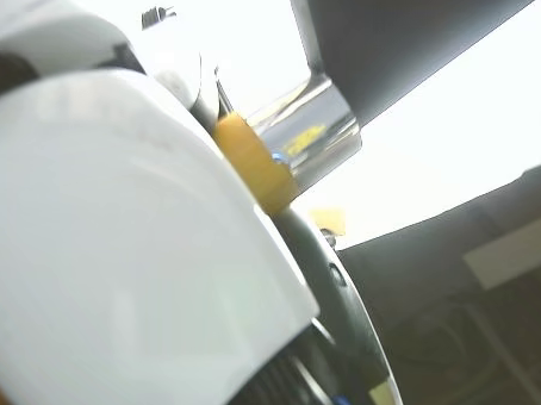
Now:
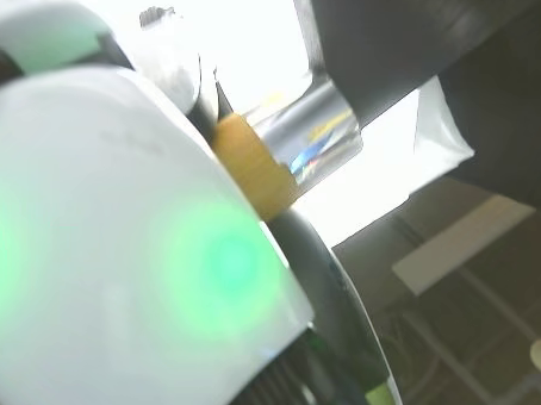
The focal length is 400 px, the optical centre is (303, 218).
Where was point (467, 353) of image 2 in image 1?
[532, 359]
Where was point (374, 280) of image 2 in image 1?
[441, 266]
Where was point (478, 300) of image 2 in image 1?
out of view
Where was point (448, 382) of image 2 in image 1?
[506, 387]
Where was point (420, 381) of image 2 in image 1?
[474, 380]
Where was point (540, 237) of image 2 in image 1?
out of view
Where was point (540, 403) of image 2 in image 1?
out of view
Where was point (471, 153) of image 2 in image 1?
out of view
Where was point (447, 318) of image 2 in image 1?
[515, 319]
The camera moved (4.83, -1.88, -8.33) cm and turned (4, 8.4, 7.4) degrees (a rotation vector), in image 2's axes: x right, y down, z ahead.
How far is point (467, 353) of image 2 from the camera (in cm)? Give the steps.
Same point in image 1: (532, 359)
Lens distortion: too large to triangulate
Depth by eye ≈ 200.6 cm
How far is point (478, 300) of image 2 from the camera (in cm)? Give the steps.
Same point in image 1: out of view, so can't triangulate
Depth by eye ≈ 210.7 cm
